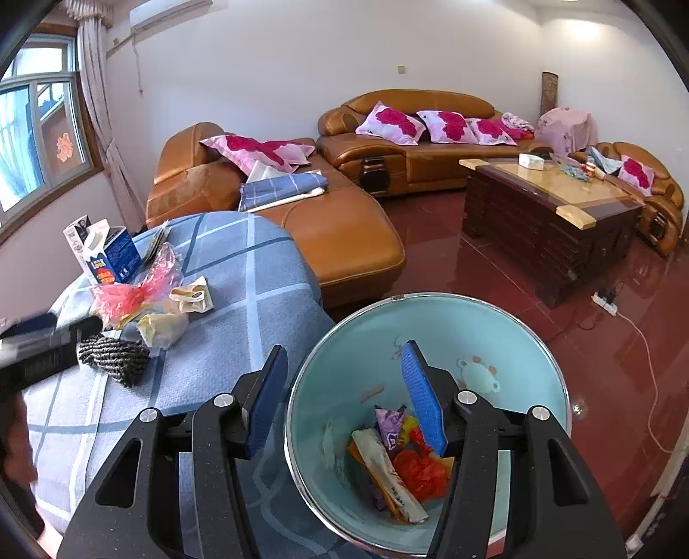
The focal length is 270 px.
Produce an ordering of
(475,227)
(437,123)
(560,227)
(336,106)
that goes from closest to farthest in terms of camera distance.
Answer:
(560,227)
(475,227)
(437,123)
(336,106)

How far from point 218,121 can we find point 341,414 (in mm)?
2598

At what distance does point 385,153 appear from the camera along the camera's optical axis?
163.0 cm

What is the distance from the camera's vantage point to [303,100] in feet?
6.731

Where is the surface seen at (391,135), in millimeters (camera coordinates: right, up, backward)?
(384, 1120, -1779)

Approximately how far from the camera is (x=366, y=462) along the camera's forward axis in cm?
26.1

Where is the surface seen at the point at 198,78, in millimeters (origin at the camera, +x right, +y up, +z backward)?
(-1297, 1866, -1619)

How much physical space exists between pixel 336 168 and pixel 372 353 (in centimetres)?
162.0

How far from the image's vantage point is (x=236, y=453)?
0.060 metres

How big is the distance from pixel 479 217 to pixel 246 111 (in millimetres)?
2138

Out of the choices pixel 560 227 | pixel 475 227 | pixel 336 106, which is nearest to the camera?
pixel 560 227

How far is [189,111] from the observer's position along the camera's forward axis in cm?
177.9

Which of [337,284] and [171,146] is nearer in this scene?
[337,284]

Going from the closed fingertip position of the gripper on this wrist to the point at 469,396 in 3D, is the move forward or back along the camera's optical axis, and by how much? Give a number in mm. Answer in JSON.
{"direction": "back", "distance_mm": 59}

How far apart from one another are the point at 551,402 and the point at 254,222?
1.403 feet

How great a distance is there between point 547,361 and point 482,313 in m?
0.079

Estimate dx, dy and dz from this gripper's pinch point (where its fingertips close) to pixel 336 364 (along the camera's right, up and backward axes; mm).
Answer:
(-5, -37, -102)

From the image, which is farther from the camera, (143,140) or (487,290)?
(143,140)

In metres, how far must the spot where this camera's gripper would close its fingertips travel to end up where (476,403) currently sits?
0.074

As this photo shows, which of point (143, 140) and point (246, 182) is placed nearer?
point (246, 182)

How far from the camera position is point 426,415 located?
0.249 ft

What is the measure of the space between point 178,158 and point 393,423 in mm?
1477

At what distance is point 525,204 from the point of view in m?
0.908

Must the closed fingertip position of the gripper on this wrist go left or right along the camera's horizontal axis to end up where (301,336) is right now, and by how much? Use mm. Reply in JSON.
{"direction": "left", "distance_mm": 33}

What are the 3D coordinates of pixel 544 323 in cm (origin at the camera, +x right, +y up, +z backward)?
(85.0, -17.2, -86.1)

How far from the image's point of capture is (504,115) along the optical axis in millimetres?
1982

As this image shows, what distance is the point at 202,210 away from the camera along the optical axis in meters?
1.031
